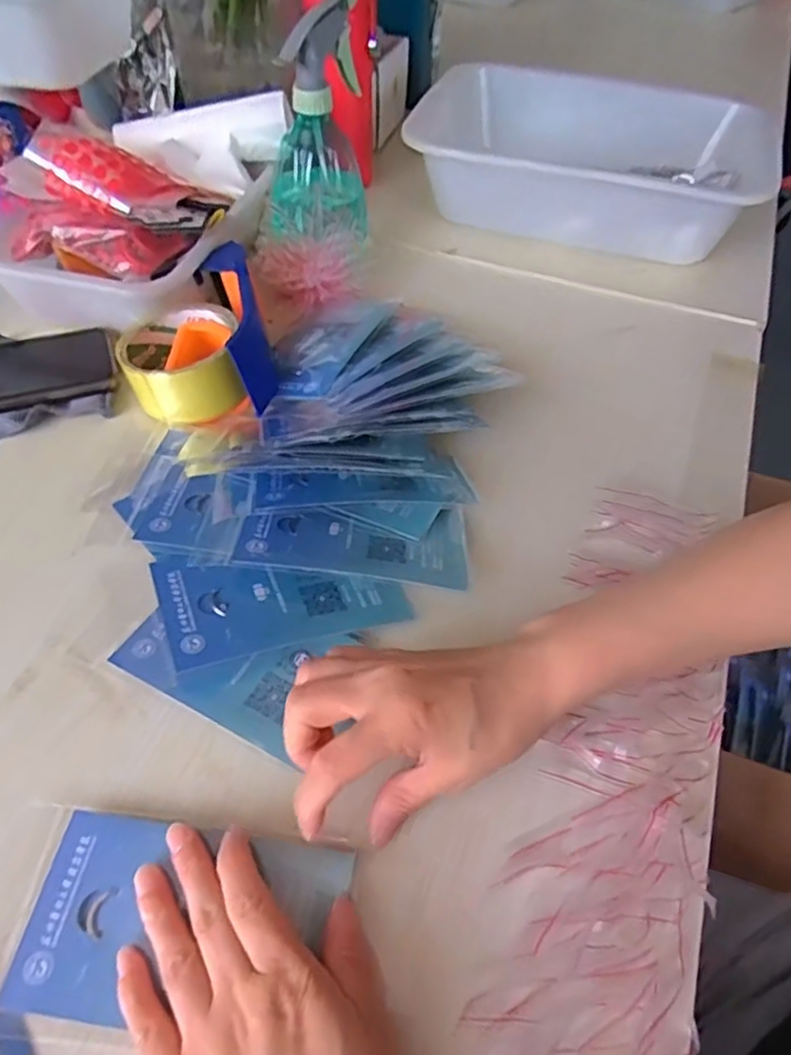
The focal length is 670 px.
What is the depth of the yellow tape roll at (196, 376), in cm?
48.6
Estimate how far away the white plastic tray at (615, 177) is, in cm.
65.9
